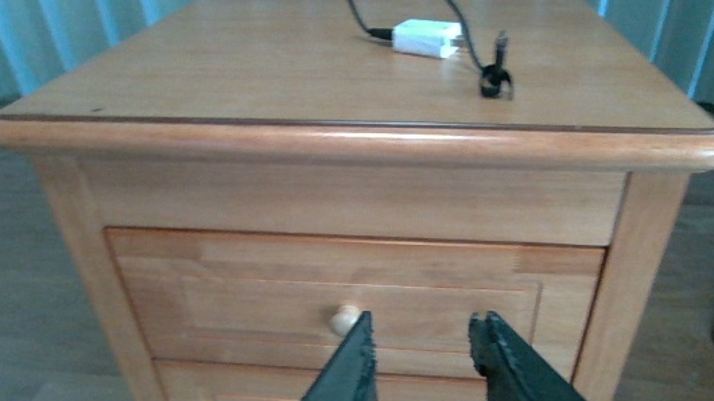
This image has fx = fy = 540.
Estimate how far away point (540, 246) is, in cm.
38.2
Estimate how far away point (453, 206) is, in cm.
36.8
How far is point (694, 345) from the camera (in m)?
0.826
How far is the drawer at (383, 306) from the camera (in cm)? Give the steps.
True size: about 37.1 cm
Edge pixels: (129, 296), (586, 315)
Apparent size = sqrt((586 - 129)^2 + (315 - 296)^2) = 457 px
Distance = focal length * true size / apparent size = 540 * 37.1 / 457 = 43.8 cm
